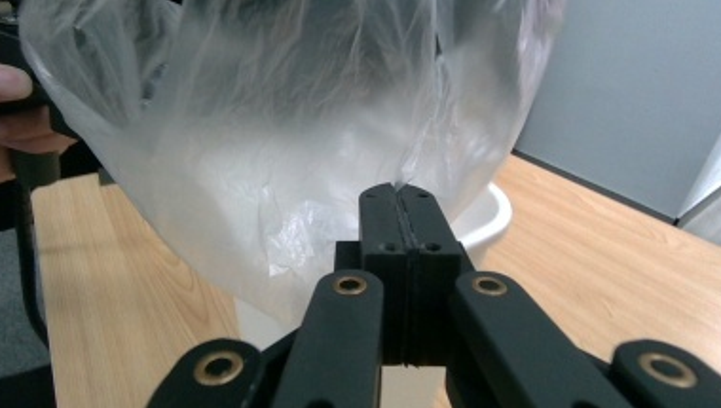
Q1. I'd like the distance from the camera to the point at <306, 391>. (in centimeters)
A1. 4.8 centimeters

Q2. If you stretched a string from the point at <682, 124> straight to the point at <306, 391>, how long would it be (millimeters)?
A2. 1870 millimeters

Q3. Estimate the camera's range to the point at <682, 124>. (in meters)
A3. 1.477 meters

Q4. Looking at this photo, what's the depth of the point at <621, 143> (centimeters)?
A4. 165.4 centimeters

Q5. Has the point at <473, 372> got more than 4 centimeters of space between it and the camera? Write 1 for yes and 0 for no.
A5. 1

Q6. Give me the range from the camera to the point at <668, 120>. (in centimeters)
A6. 150.3 centimeters

